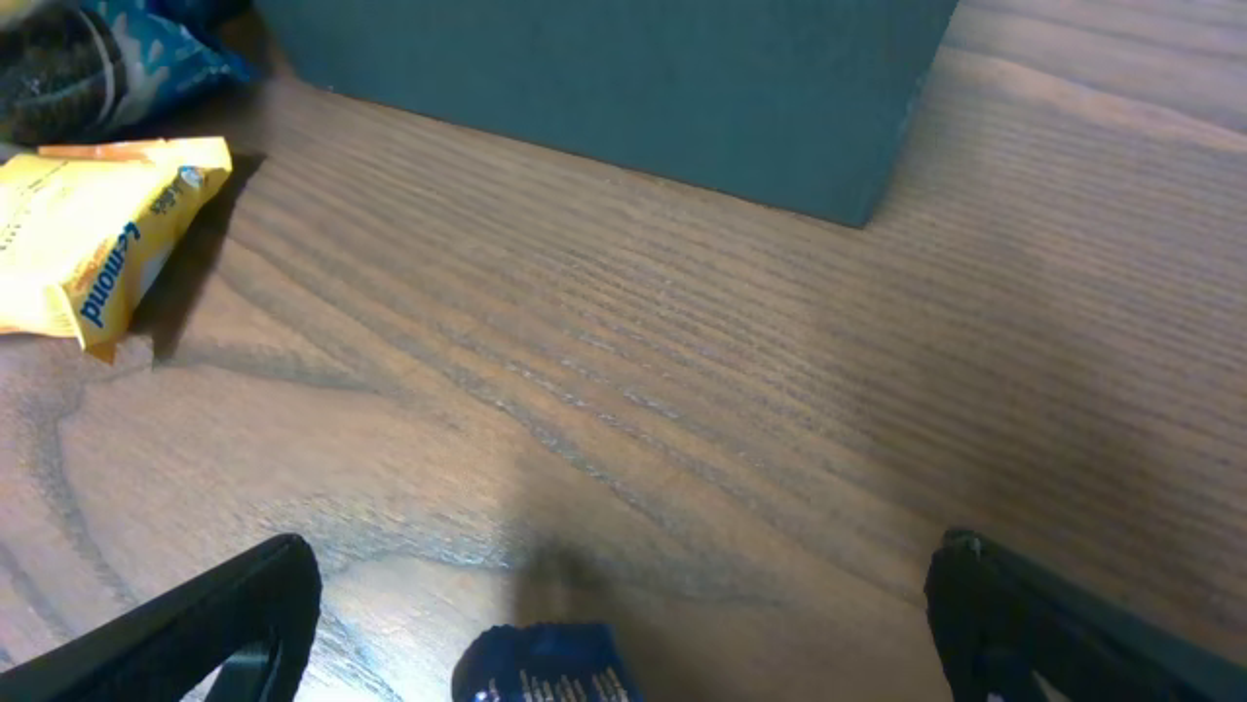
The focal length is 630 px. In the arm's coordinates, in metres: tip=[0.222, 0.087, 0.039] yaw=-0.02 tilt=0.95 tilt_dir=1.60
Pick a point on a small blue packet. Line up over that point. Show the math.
Small blue packet: pixel (556, 669)
Spot straight below the gripper: (633, 621)
Gap right in the picture: about -0.014 m
Gap up in the picture: about -0.010 m
Picture right, in the arm's axes = (cos(yaw), sin(yaw)) = (cos(-0.02), sin(-0.02)) = (1.000, -0.020)
Picture up, in the arm's axes = (-sin(yaw), cos(yaw)) = (0.020, 1.000)
Move = gap right * picture right + gap up * picture up = -0.014 * (1.000, -0.020) + (-0.010) * (0.020, 1.000) = (-0.014, -0.010) m
New position = tip + move = (0.222, 0.087) + (-0.014, -0.010) = (0.208, 0.077) m
Length of the move = sqrt((-0.014)^2 + (-0.010)^2) = 0.017 m
Lined up to begin with (within 0.02 m)? 0.017 < 0.02, so yes
